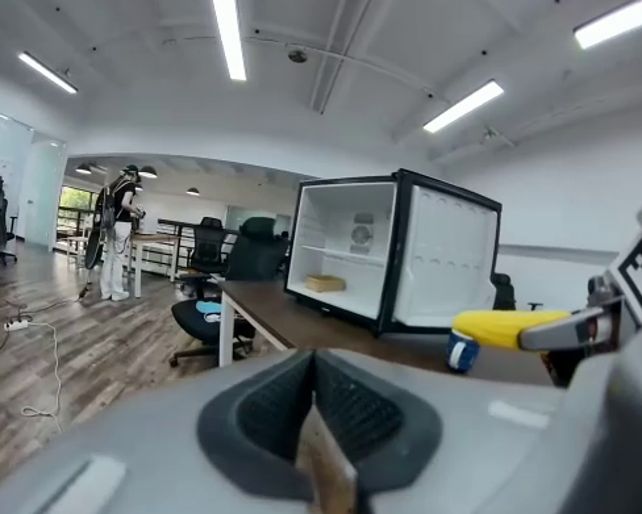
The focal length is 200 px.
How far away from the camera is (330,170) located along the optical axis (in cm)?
334.2

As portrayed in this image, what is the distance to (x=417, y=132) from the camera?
3.190 m

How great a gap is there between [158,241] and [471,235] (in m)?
3.170

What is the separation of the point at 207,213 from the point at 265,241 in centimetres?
358.5

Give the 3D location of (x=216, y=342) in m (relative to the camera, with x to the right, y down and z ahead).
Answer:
(-0.580, 0.488, 0.983)

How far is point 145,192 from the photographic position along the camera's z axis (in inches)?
140.69

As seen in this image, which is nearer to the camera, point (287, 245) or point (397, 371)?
point (397, 371)

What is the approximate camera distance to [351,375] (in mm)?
79

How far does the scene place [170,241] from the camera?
2.576 m

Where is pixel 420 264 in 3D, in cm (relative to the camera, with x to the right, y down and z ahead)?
(28.4, 2.4, 54.1)

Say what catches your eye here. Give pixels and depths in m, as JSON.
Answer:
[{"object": "fridge", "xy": [390, 264], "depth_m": 0.532}]

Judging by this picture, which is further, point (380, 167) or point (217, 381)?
point (380, 167)

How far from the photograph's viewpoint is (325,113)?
314.7 cm

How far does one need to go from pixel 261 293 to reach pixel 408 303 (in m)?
0.578

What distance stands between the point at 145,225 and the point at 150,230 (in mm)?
134

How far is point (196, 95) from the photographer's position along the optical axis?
8.002ft

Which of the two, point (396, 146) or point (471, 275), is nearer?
point (471, 275)

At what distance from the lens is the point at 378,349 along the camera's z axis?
0.483m
